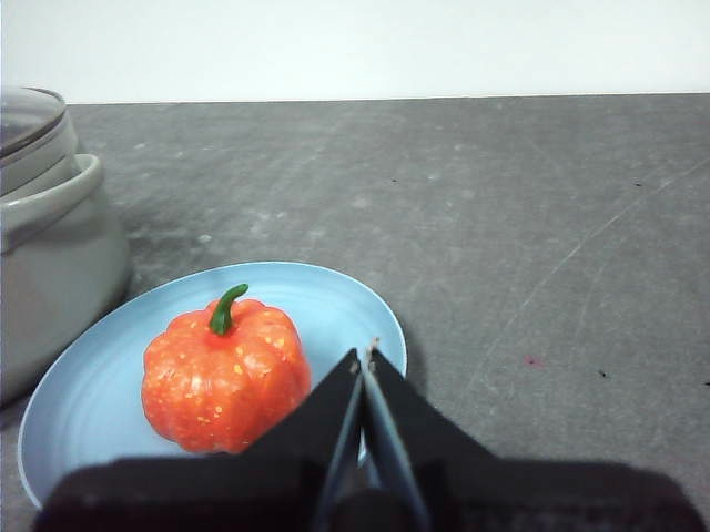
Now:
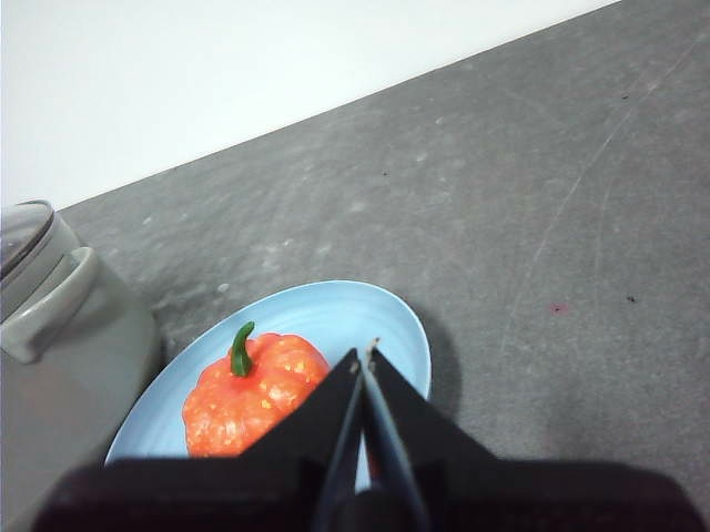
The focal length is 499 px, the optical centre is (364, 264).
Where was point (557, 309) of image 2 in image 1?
[531, 362]
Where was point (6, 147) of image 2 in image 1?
[13, 25]
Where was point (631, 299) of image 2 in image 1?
[603, 374]
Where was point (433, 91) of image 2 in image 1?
[459, 117]
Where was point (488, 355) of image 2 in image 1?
[456, 385]
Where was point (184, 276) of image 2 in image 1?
[166, 214]
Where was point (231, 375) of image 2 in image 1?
[207, 330]
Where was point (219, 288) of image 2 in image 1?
[200, 238]
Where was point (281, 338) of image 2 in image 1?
[266, 309]
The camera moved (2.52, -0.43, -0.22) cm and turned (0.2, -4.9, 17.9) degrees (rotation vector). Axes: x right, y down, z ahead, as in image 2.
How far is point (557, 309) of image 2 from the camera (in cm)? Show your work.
In image 1: (531, 362)
Lens distortion: small
Without the rotation = (531, 362) rotated by (-0.2, 4.9, -17.9) degrees = (603, 302)
Shift in x = 603 − 557 = 46 px
Pixels from centre = 603 − 364 = 239 px
Depth = (focal length × move right − pixels from centre × move ahead) / shift = (499 × 2.52 − 239 × (-0.22)) / 46 = (1257.48 − (-52.58)) / 46 = 1310.06 / 46 = 28.5 cm
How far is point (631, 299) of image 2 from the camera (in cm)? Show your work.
In image 1: (603, 374)
Lens distortion: small
Without the rotation = (603, 374) rotated by (-0.2, 4.9, -17.9) degrees = (682, 292)
Shift in x = 682 − 631 = 51 px
Pixels from centre = 682 − 364 = 318 px
Depth = (focal length × move right − pixels from centre × move ahead) / shift = (499 × 2.52 − 318 × (-0.22)) / 51 = (1257.48 − (-69.96)) / 51 = 1327.44 / 51 = 26.0 cm
